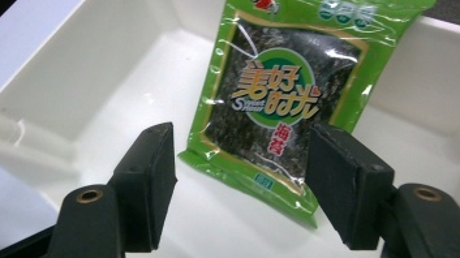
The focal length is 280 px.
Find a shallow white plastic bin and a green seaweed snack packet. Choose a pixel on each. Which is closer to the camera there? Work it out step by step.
Shallow white plastic bin: pixel (99, 42), depth ≈ 24.2 cm
Green seaweed snack packet: pixel (310, 33), depth ≈ 16.4 cm
Comparison: 16.4 < 24.2
Closer: green seaweed snack packet
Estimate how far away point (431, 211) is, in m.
0.06
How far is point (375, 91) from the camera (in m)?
0.20
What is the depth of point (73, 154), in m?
0.26
